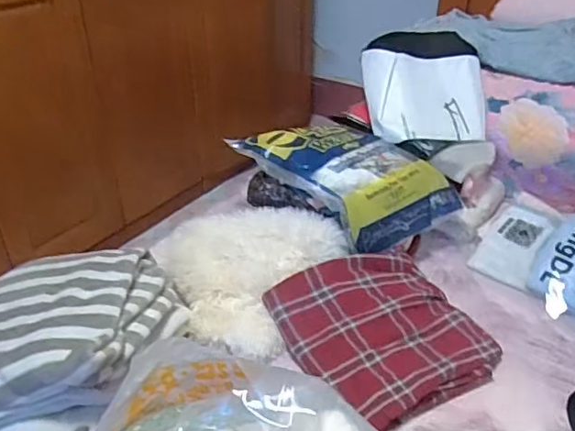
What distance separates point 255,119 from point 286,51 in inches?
13.30

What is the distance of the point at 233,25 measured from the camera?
73.74 inches

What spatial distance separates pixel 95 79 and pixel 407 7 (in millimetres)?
1273

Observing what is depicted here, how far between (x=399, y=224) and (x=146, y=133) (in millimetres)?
995

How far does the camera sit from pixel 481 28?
127.6 cm

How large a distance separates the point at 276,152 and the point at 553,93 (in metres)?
0.613

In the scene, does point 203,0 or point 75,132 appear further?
point 203,0

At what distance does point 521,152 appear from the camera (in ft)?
3.711

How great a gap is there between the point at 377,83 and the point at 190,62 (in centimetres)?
84.8

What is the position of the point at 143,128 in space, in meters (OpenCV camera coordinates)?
(-0.430, -0.259, 1.668)

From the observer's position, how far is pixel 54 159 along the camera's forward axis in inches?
56.77

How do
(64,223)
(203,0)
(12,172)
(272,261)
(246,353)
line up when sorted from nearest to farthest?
1. (246,353)
2. (272,261)
3. (12,172)
4. (64,223)
5. (203,0)

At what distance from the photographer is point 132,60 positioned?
5.185ft

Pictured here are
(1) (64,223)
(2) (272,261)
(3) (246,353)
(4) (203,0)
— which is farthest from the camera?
(4) (203,0)

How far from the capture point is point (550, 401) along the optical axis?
0.746 meters

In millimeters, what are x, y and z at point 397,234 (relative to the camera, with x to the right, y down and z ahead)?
(191, 33, 946)

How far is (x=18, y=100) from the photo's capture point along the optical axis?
1332 millimetres

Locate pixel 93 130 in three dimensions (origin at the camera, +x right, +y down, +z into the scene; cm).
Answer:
(-52.7, -23.0, 151.9)

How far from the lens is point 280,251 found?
3.037 feet

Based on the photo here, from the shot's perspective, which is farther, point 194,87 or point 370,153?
point 194,87

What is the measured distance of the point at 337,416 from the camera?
0.464 metres

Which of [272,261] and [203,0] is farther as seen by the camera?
[203,0]

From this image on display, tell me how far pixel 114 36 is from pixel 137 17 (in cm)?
9.7
